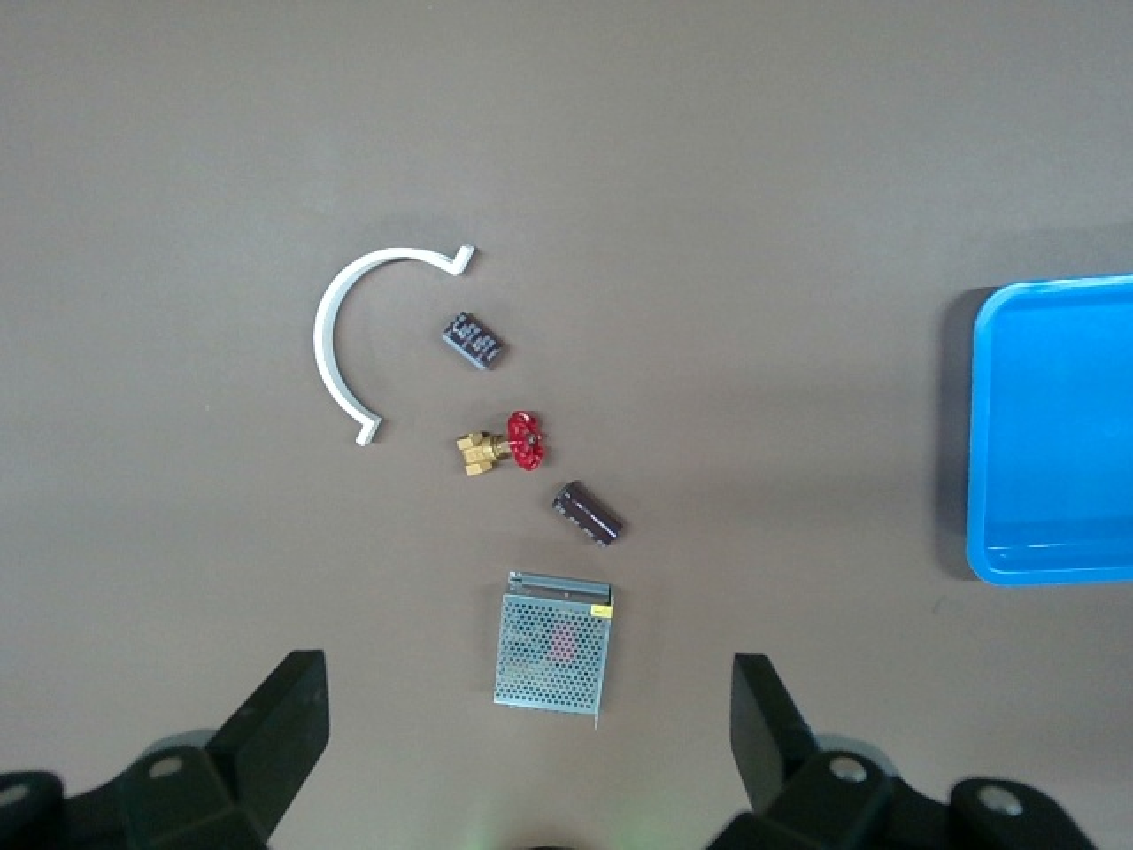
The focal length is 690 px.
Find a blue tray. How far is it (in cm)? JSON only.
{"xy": [1052, 367], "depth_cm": 59.3}
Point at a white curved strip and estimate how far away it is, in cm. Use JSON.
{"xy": [450, 264], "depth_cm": 58.0}
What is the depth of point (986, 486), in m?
0.613
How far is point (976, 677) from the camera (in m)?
0.649
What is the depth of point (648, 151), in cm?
57.9
